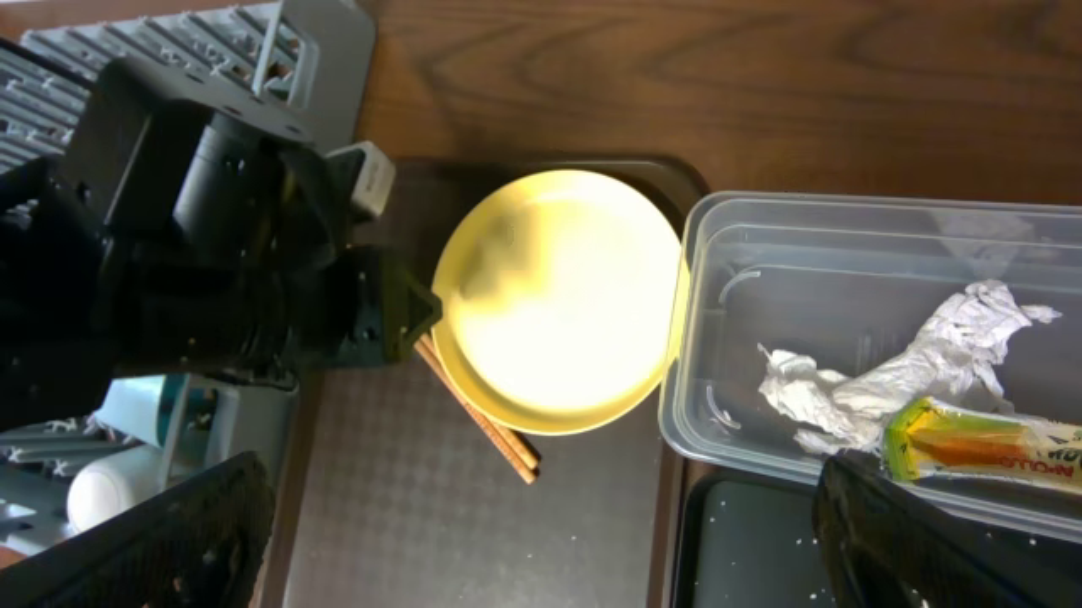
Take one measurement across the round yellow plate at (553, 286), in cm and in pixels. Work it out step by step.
Actual size ~ 18.8 cm
Edge pixels: (535, 433), (572, 170)
Apparent size = sqrt((572 - 535)**2 + (433 - 170)**2) = 266 px
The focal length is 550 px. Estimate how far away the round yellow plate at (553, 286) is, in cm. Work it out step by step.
Depth = focal length * actual size / apparent size = 550 * 18.8 / 266 = 38.9 cm
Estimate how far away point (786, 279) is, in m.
0.349
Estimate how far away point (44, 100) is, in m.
0.582
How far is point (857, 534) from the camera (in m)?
0.083
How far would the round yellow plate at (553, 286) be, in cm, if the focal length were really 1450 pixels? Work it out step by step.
Depth = focal length * actual size / apparent size = 1450 * 18.8 / 266 = 102.5 cm
